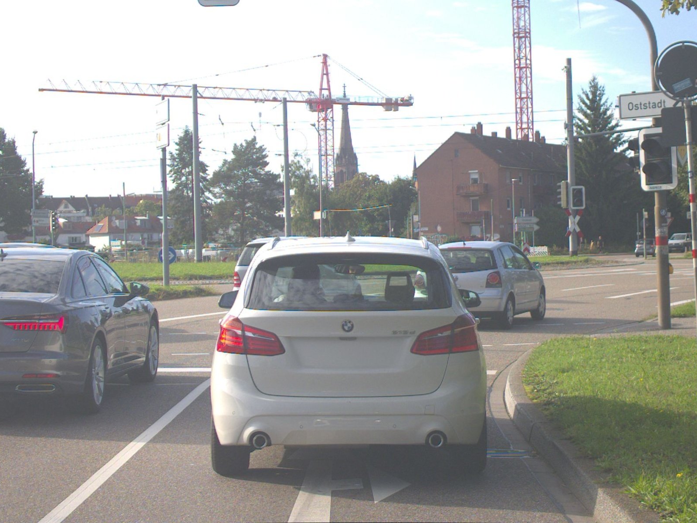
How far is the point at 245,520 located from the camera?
328 inches

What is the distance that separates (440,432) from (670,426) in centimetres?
241

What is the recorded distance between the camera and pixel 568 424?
11.1 metres

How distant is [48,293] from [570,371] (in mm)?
5401

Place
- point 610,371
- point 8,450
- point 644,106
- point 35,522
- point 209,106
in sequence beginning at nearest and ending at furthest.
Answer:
point 35,522
point 8,450
point 610,371
point 644,106
point 209,106

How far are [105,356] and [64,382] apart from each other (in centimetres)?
115

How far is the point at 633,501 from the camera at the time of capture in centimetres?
786

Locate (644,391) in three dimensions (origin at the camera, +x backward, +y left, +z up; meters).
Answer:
(-12.89, -2.56, -1.12)

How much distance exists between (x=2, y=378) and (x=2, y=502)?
3.20 meters

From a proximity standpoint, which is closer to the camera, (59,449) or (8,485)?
(8,485)

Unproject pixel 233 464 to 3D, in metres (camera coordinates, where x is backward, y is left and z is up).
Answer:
(-9.30, 0.72, -1.26)

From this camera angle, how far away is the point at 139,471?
9.97m

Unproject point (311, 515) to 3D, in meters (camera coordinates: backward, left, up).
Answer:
(-8.52, 0.21, -1.44)

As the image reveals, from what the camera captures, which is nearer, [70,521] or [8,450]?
[70,521]

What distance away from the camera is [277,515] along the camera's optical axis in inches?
331

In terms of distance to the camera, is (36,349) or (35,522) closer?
(35,522)

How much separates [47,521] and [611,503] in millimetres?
3073

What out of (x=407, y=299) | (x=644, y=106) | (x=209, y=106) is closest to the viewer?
(x=407, y=299)

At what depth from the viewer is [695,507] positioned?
24.3 feet

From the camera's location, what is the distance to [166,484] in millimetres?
9528

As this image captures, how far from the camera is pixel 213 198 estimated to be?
232 ft

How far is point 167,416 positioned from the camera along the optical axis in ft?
42.9

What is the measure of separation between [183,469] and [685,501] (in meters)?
3.80
